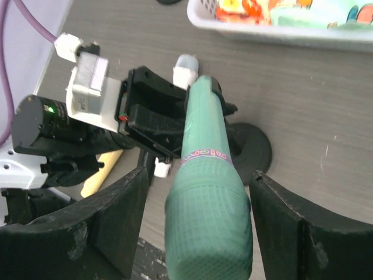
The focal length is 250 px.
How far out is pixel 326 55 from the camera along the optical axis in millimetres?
404

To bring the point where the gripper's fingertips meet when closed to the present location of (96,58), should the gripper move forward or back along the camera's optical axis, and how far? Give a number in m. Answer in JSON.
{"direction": "forward", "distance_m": 0.076}

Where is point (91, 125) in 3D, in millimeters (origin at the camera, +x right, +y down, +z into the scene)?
(-113, -17, 307)

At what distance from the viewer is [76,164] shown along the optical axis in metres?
0.339

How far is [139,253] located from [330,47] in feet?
1.631

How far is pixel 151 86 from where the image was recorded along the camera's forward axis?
0.273 metres

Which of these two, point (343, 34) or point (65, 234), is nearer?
point (65, 234)

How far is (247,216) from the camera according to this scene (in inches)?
4.33

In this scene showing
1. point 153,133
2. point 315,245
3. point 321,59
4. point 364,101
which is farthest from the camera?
point 321,59

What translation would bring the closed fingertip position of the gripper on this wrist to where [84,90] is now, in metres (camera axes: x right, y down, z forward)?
(-0.091, -0.061, 0.065)

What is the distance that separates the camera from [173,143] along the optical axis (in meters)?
0.295

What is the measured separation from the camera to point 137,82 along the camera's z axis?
0.268 meters

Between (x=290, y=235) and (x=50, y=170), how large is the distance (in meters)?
0.328

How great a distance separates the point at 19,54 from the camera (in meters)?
0.723

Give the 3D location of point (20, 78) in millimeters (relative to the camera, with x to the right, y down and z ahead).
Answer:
(-472, -176, 744)

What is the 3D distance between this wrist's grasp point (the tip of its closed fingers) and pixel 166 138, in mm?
142

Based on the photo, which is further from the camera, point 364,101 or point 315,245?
point 364,101

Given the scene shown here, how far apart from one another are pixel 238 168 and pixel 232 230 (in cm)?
32.3

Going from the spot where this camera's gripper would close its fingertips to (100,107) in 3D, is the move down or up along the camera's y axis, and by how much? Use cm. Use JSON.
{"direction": "up", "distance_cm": 5.0}

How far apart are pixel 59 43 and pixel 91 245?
21.6 centimetres

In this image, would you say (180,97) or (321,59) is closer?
(180,97)

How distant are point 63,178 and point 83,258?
0.313m

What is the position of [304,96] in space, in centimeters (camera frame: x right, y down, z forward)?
(19.7, -7.3, 40.9)

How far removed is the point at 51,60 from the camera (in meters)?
0.710

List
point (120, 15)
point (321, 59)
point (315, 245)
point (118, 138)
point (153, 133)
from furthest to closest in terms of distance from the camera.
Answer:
point (120, 15), point (321, 59), point (118, 138), point (153, 133), point (315, 245)

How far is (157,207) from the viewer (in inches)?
19.25

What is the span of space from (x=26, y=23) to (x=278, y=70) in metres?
0.690
